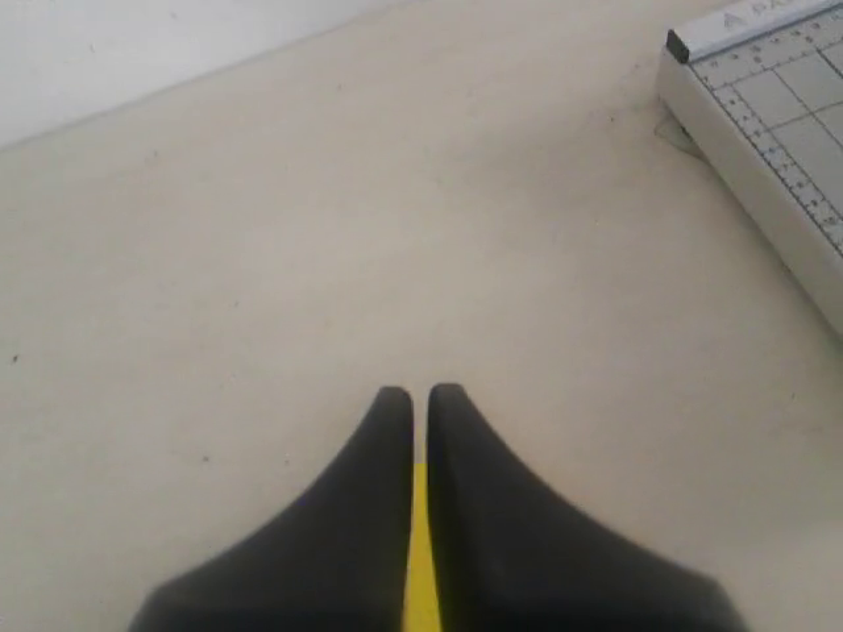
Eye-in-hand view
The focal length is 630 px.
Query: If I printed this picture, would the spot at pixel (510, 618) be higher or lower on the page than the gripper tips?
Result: lower
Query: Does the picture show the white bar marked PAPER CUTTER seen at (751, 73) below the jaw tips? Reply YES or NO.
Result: NO
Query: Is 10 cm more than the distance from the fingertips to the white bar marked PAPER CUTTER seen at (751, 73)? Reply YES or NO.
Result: NO
